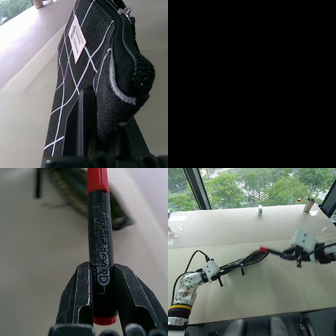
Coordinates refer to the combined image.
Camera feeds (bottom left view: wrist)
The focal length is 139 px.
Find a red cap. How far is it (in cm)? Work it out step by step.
Pixel: (98, 179)
Opposite edges: (87, 181), (107, 180)
Apparent size = sqrt((107 - 87)^2 + (181 - 180)^2) = 20 px
Real size ≈ 1.6 cm
Distance = focal length * real size / apparent size = 139 * 1.6 / 20 = 11.1 cm
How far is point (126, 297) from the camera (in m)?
0.065
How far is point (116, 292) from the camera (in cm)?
8.4
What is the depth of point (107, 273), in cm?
8.5
